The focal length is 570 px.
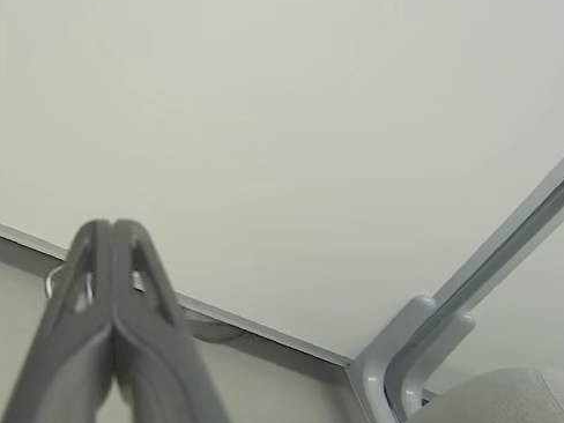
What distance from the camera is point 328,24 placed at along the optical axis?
2.274 ft

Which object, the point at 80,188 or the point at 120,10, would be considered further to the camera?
the point at 80,188

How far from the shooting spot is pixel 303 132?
75.9 cm

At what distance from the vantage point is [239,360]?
945mm

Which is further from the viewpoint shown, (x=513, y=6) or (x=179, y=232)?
(x=179, y=232)

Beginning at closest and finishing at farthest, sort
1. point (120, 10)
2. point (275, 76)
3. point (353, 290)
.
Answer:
point (120, 10), point (275, 76), point (353, 290)

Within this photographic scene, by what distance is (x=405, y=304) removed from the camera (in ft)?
3.103

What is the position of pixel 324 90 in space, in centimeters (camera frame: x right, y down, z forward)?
(5.0, -15.1, 73.4)

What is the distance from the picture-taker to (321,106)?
74.5 centimetres

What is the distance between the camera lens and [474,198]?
2.824ft

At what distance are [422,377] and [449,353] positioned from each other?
62mm

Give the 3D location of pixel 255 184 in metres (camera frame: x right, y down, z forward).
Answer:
(-0.035, -0.037, 0.785)

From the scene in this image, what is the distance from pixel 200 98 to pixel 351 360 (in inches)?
20.66

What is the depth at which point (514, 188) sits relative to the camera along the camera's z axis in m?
0.864

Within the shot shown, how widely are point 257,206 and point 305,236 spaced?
0.088 metres

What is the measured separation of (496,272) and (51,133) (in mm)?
679

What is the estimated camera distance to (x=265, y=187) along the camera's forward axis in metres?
0.792

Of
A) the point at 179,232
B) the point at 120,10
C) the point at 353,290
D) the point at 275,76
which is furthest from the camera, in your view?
the point at 353,290

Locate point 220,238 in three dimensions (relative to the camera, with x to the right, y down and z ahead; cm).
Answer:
(-8.7, 3.9, 82.2)

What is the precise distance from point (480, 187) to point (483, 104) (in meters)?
0.123

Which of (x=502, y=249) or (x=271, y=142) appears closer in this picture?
(x=271, y=142)

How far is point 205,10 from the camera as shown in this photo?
0.653m

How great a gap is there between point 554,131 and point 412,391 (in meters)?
0.466
